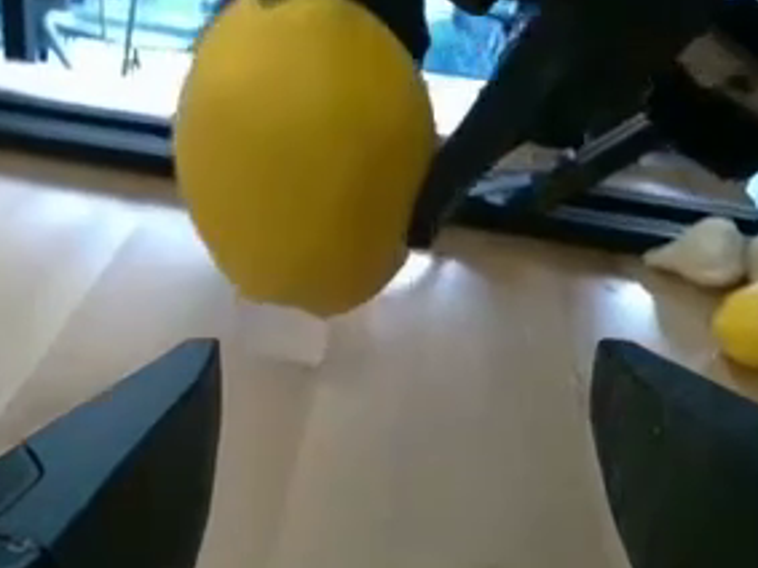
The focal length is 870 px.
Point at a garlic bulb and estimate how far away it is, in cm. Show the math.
Pixel: (705, 255)
Endpoints: (679, 275), (743, 237)
Size in pixels = √((743 - 679)² + (275 - 237)²) = 74 px
Actual size ≈ 4.7 cm
Depth = focal length · actual size / size in pixels = 870 · 4.7 / 74 = 55.3 cm
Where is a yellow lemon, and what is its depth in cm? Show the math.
Pixel: (306, 113)
Endpoints: (176, 112), (422, 178)
Size in pixels = √((422 - 176)² + (178 - 112)²) = 255 px
Actual size ≈ 4.9 cm
Depth = focal length · actual size / size in pixels = 870 · 4.9 / 255 = 16.7 cm
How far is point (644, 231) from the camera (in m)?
0.612
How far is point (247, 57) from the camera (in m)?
0.158
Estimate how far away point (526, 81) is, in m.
0.171
